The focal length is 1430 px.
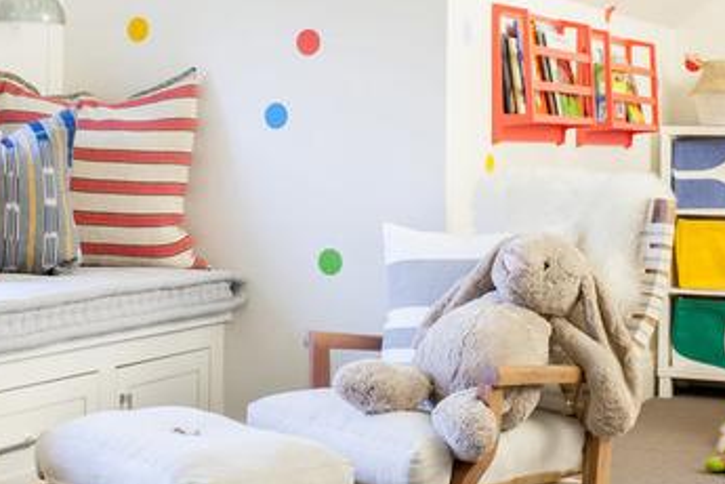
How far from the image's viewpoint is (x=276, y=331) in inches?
153

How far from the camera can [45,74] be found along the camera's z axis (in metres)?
4.09

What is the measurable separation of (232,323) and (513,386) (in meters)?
1.31

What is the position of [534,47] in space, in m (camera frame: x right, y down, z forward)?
(0.49, -0.56, 4.08)

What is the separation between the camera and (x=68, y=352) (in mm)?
3262

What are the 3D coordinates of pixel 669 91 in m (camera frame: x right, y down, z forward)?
(1.17, -0.58, 5.49)

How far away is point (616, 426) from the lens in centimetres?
293

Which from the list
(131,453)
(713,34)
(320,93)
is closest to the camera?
(131,453)

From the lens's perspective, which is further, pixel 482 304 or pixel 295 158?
pixel 295 158

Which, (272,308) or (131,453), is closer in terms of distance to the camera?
(131,453)

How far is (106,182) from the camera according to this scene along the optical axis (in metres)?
3.79

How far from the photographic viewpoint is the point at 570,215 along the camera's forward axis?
3.33 metres

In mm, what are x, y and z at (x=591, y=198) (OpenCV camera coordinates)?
(527, -100, 3307)

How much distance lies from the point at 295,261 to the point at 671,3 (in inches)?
83.0

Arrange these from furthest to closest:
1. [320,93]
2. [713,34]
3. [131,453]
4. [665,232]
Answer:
[713,34], [320,93], [665,232], [131,453]

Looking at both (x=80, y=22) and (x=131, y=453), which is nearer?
(x=131, y=453)

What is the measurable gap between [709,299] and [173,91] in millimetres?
2271

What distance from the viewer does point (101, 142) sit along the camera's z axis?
379 cm

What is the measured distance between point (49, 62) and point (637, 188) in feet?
5.91

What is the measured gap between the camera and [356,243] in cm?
375

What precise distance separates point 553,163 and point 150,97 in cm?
125

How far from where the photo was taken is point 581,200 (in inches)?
131

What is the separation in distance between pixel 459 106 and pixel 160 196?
83 cm
